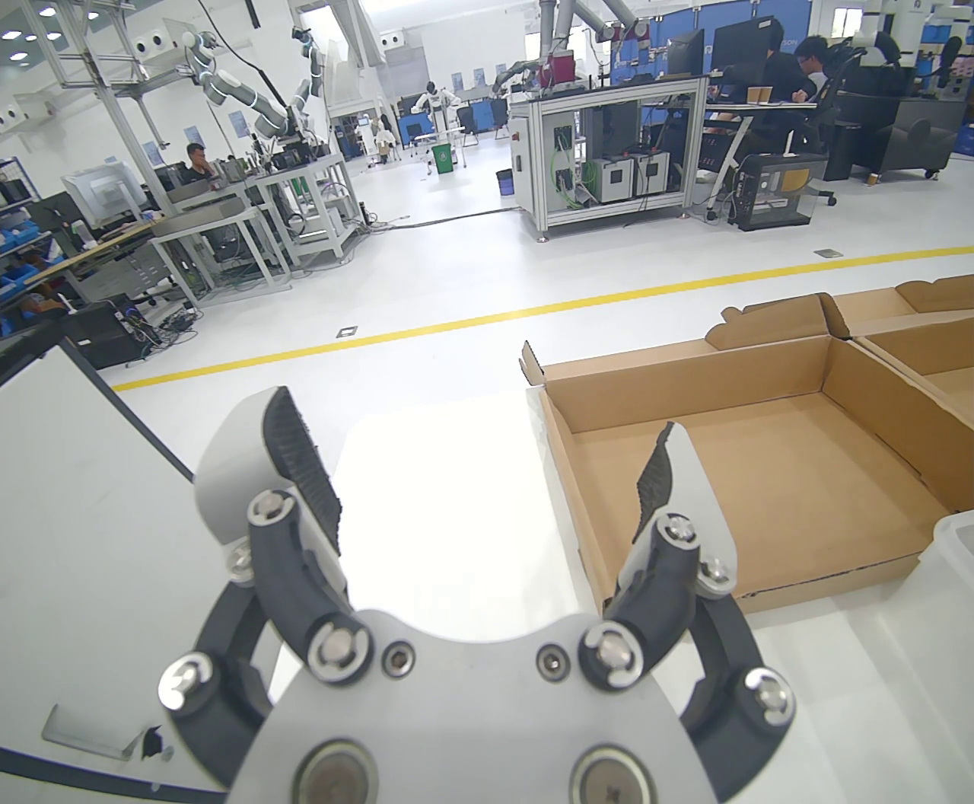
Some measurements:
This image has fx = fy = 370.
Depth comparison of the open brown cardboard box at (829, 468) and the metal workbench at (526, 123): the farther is the metal workbench.
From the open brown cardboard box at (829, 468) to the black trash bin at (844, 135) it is 4.484 m.
